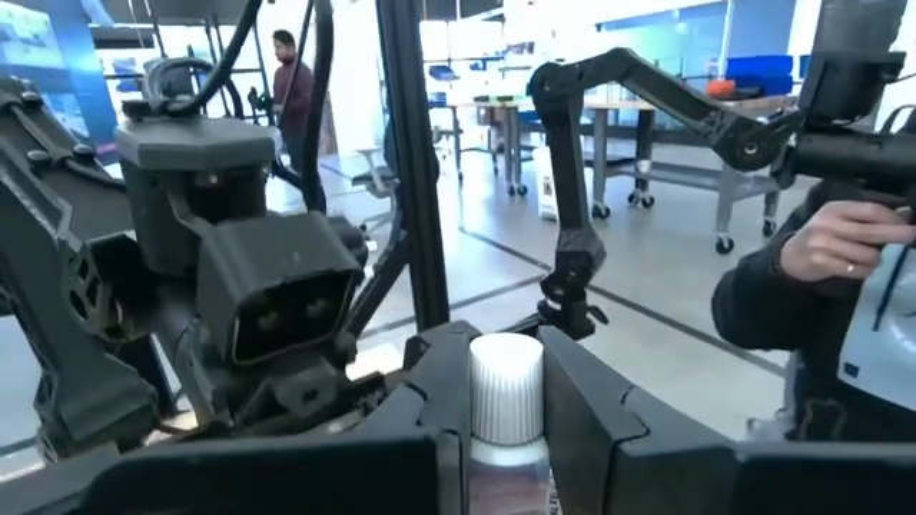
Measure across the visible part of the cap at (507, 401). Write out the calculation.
True size ≈ 2.3 cm
Edge pixels: (507, 334), (507, 445)
Size in the image = 445 − 334 = 111 px
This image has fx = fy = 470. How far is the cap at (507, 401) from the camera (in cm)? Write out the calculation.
Distance = focal length × true size ÷ size in the image = 470 × 2.3 ÷ 111 = 9.7 cm
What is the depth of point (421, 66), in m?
0.49
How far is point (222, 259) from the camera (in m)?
0.16
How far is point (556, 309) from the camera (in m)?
0.73
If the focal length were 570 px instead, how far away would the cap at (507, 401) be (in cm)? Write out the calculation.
Distance = focal length × true size ÷ size in the image = 570 × 2.3 ÷ 111 = 11.8 cm
